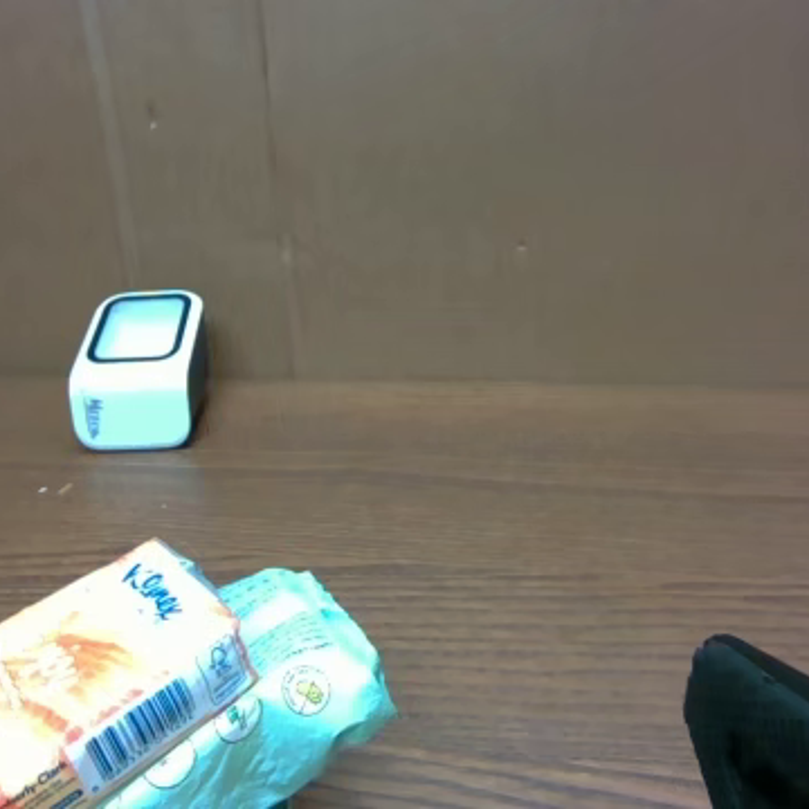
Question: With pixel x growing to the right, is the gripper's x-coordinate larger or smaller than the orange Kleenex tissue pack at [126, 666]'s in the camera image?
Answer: larger

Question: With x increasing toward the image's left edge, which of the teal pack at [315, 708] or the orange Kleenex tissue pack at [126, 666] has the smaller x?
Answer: the teal pack

